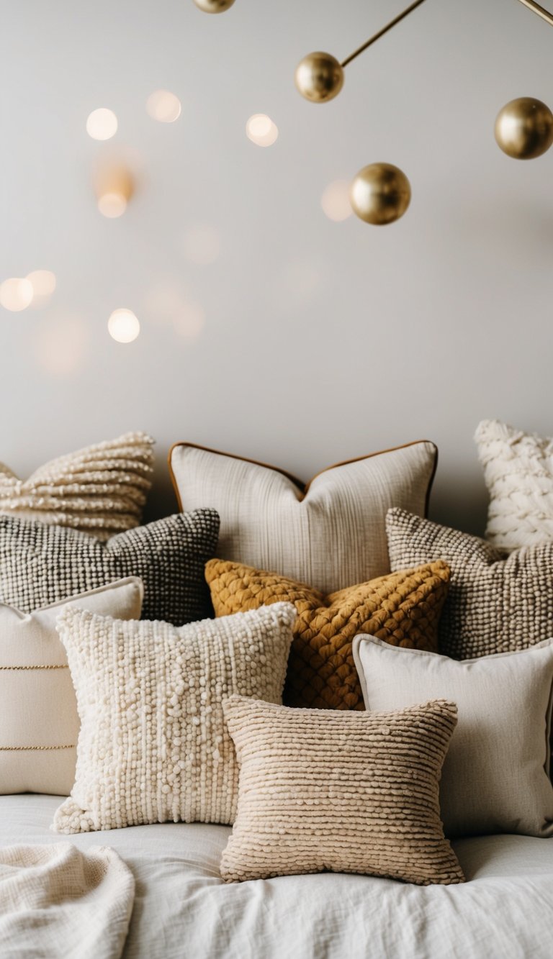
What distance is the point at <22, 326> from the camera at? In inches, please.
100.7
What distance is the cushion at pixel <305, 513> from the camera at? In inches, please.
90.7
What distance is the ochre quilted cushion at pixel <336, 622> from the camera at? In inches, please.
81.5
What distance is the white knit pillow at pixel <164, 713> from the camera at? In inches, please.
74.8
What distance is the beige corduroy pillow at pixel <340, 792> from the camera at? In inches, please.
69.1
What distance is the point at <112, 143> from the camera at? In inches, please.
99.2
